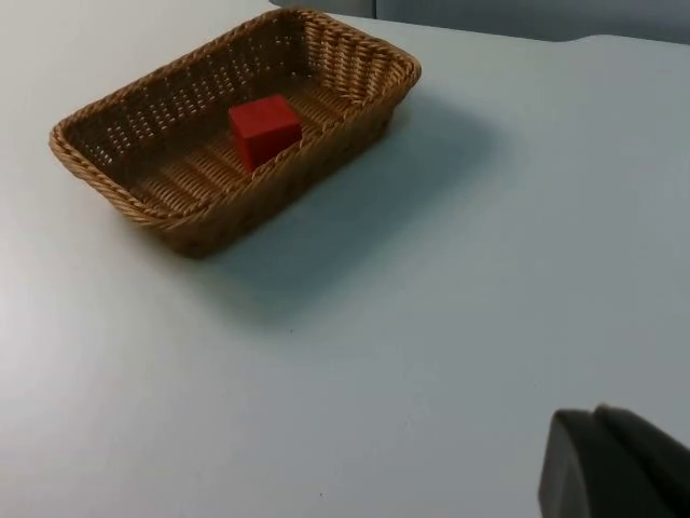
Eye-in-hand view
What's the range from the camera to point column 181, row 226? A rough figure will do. 48 cm
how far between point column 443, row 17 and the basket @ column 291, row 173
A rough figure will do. 39 cm
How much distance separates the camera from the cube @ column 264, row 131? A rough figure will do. 55 cm
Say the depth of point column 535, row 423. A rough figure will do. 41 cm
